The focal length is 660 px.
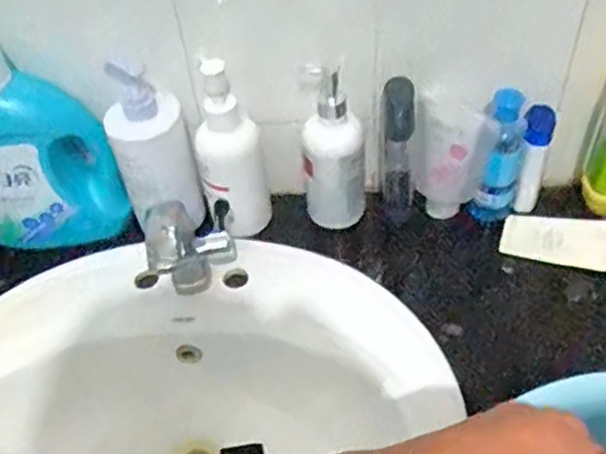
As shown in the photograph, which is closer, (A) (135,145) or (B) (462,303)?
(A) (135,145)

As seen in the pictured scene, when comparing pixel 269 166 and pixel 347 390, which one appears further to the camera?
pixel 269 166

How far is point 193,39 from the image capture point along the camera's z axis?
648 mm

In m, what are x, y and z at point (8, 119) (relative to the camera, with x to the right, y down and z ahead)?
(-0.289, -0.105, 0.643)

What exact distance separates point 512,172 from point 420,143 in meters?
0.102

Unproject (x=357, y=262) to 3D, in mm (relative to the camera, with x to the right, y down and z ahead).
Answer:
(65, 42, 794)

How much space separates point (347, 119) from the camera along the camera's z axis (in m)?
0.678

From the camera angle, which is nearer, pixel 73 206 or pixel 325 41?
pixel 325 41

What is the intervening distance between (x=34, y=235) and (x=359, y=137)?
0.387m

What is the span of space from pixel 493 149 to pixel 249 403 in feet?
1.199

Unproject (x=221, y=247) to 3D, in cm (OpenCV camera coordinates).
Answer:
(-8.5, 2.1, 69.1)

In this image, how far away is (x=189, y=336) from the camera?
70.7cm

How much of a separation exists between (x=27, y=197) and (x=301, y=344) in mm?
340

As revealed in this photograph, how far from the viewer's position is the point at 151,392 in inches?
27.54

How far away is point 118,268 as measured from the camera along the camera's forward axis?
72.2 cm

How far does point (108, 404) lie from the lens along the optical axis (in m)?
0.689

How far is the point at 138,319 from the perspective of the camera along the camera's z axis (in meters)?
0.705

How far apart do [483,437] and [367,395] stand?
32.5 cm

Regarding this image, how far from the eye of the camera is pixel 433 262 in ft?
2.555

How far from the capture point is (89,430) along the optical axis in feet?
2.227

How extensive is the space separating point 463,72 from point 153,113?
31.7 centimetres
